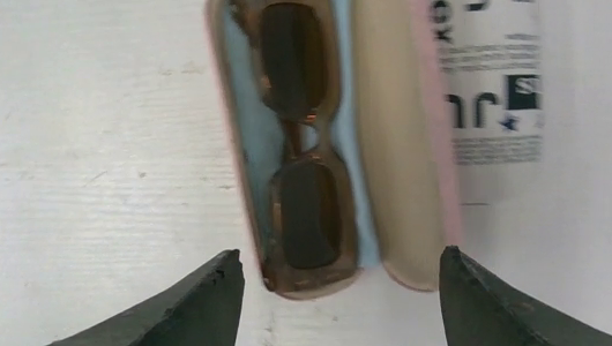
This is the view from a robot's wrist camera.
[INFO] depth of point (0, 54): 271 mm.
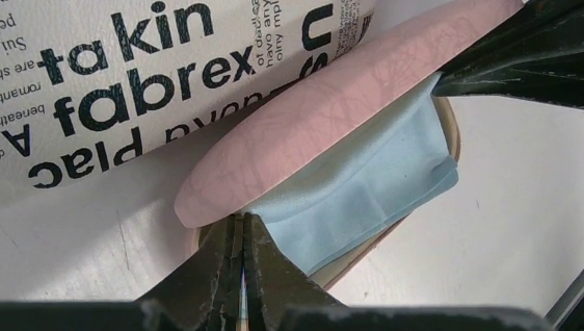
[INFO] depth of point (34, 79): 102 mm.
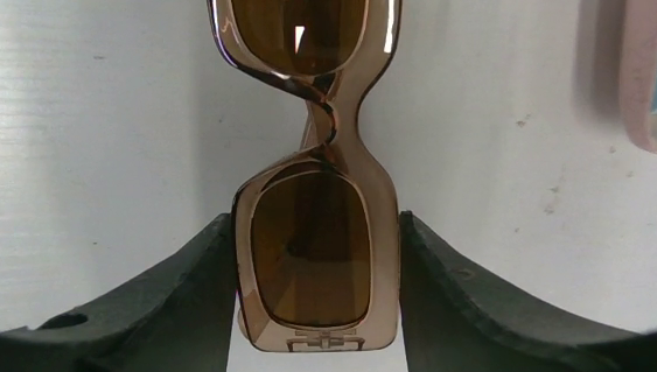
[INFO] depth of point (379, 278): 139 mm.
